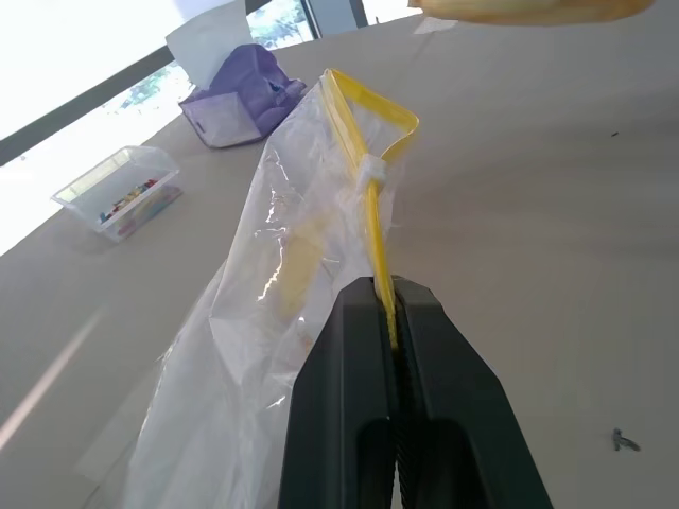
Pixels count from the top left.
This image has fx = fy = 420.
closest between the surface at 659,486 and the surface at 103,330: the surface at 659,486
closest between the surface at 183,40 and the surface at 629,452: the surface at 629,452
closest between the surface at 135,248 and the surface at 463,363: the surface at 463,363
the surface at 382,270 range from camera: 8.5 centimetres
direct distance the surface at 183,40–the surface at 103,330: 29.6 centimetres
